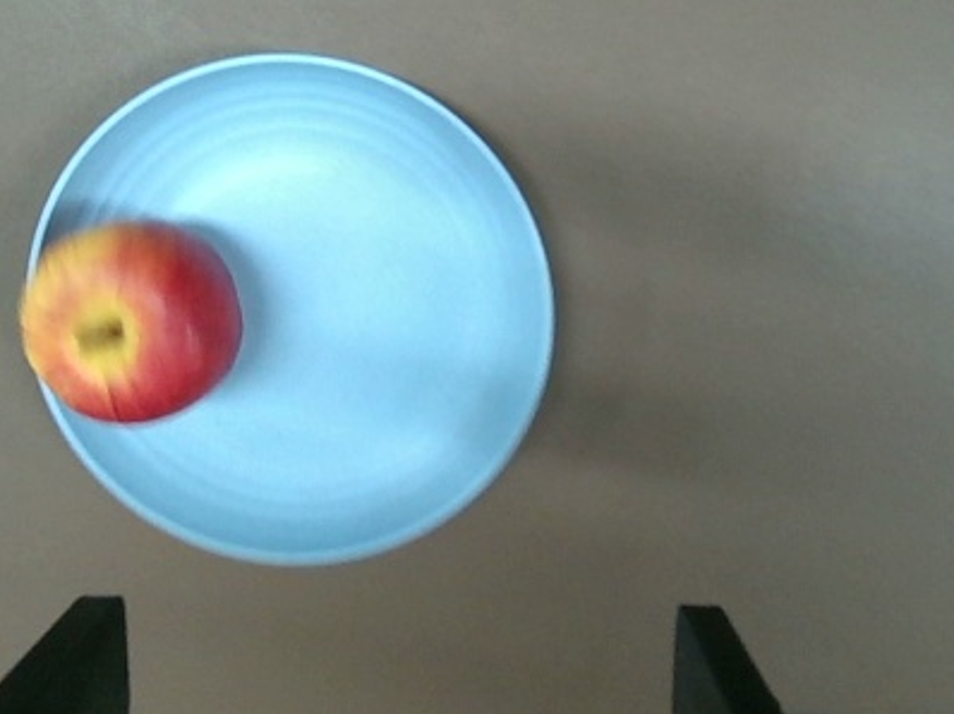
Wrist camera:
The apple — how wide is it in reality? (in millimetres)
76

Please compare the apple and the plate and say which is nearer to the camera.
apple

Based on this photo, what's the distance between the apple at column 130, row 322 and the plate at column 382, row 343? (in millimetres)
99

